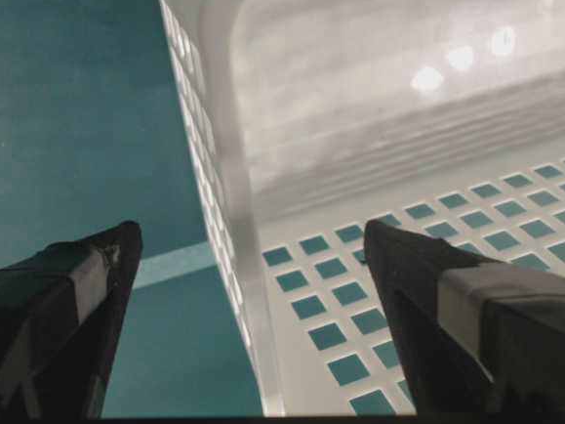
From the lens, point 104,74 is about 19.9 cm away.
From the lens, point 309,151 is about 23.7 cm away.
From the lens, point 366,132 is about 24.2 cm away.
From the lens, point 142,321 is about 25.6 cm away.
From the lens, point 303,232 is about 24.0 cm away.
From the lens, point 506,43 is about 24.5 cm away.
